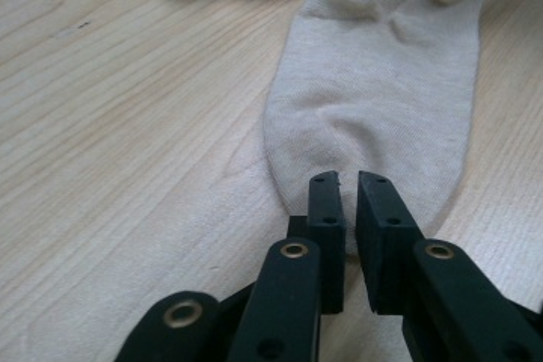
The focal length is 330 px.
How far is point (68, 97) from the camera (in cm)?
13.4
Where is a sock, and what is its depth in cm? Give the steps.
Position in the image: (370, 103)
Endpoints: (268, 95), (469, 119)
Size in the image = √((469 - 268)² + (119 - 95)²) = 202 px
Real size ≈ 7.8 cm
Distance = focal length · real size / size in the image = 330 · 7.8 / 202 = 12.7 cm
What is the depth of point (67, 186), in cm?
11.7
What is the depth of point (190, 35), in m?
0.152
